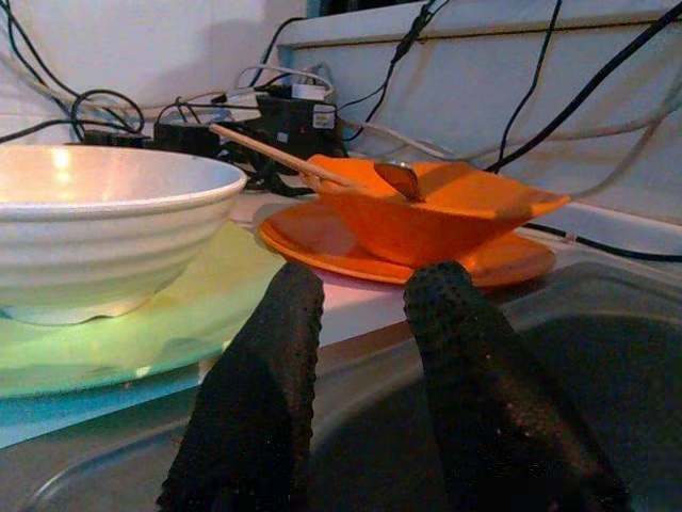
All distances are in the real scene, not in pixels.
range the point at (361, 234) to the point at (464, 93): 11.8 in
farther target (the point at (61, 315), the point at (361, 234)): the point at (361, 234)
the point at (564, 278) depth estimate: 13.1 in
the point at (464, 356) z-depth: 2.8 in
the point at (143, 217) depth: 6.1 in
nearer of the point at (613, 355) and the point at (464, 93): the point at (613, 355)
